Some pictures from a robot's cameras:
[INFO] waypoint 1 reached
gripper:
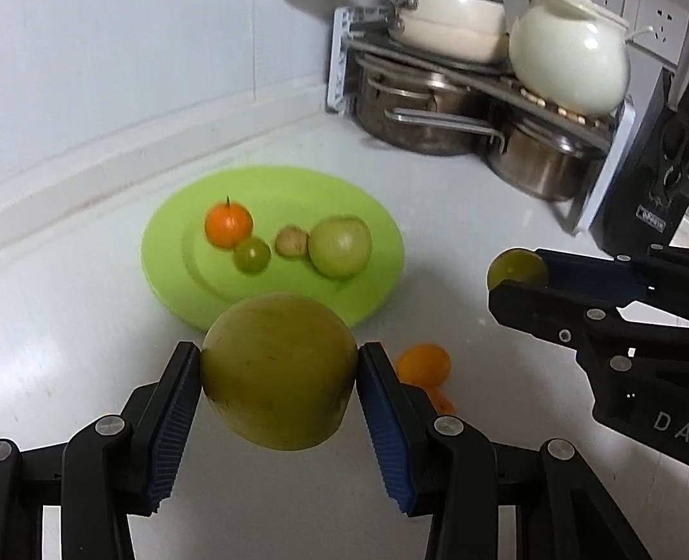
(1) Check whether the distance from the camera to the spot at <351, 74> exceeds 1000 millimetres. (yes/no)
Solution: no
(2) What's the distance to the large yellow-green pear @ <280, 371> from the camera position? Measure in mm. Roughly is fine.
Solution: 99 millimetres
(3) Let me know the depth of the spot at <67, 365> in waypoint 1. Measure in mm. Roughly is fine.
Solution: 225 millimetres
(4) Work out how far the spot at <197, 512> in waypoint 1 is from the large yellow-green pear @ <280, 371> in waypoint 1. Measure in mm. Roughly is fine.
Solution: 149 millimetres
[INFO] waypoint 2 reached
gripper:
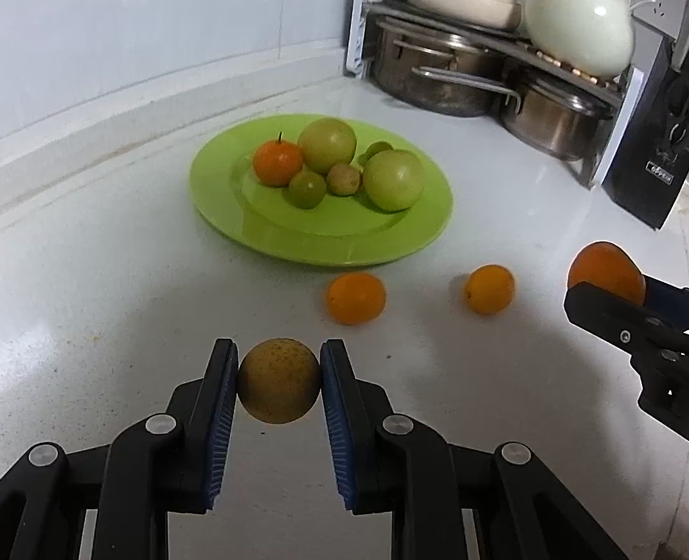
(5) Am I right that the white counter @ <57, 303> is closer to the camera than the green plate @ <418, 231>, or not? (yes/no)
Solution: yes
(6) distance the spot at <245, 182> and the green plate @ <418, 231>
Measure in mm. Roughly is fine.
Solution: 147 millimetres
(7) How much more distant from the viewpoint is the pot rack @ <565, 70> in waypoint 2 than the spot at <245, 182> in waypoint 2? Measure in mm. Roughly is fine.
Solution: 51 millimetres
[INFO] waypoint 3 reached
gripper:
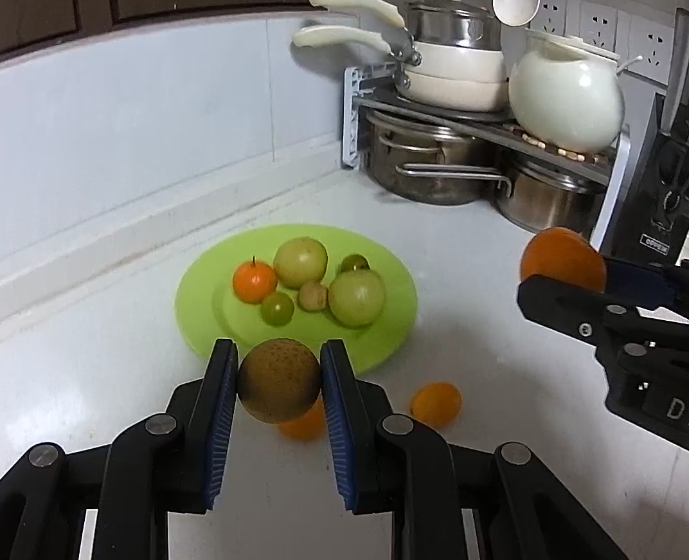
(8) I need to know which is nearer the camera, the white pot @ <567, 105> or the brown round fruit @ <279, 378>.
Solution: the brown round fruit
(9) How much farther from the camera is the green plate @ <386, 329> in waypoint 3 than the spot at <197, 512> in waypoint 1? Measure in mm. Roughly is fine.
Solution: 148 millimetres
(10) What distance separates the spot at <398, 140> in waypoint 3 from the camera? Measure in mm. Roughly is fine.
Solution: 502 millimetres
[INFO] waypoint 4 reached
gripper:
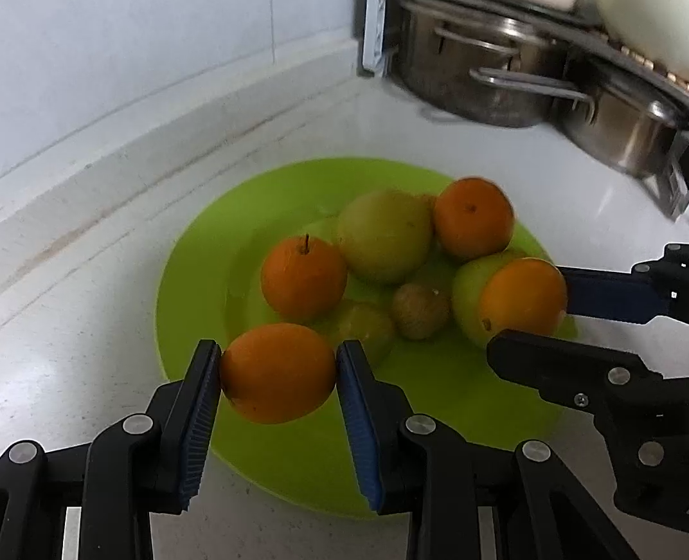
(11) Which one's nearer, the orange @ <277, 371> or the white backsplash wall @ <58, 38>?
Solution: the orange
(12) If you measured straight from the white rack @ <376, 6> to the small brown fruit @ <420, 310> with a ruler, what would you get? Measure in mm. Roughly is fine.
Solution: 333 millimetres
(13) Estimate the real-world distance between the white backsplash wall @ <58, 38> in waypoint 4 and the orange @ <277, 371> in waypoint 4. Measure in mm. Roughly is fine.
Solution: 222 millimetres
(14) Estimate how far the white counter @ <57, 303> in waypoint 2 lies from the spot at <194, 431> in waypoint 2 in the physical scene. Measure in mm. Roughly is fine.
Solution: 207 millimetres
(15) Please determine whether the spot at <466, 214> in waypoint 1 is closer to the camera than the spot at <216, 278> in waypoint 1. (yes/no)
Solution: no
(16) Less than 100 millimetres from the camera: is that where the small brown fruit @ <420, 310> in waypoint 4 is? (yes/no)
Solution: no
